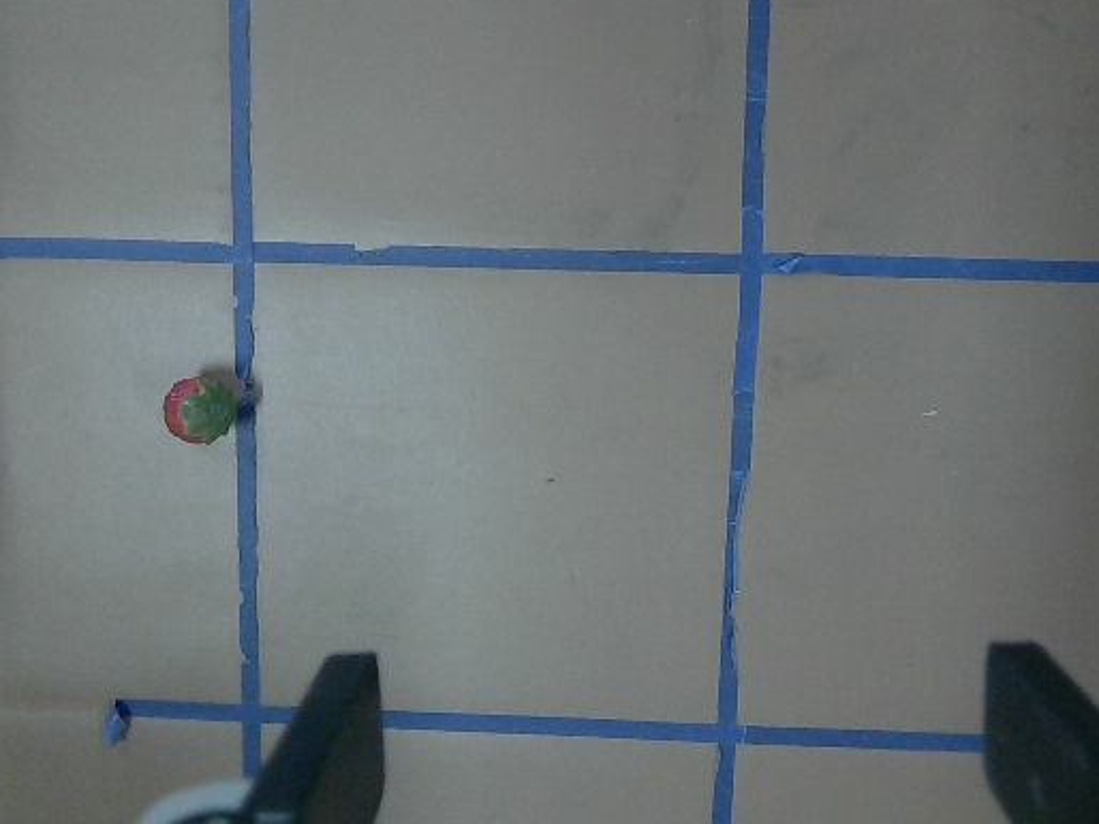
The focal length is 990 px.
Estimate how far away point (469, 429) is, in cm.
48.3
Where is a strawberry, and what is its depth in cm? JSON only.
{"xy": [202, 405], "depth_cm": 45.7}
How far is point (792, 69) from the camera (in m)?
0.456
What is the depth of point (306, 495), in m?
0.490
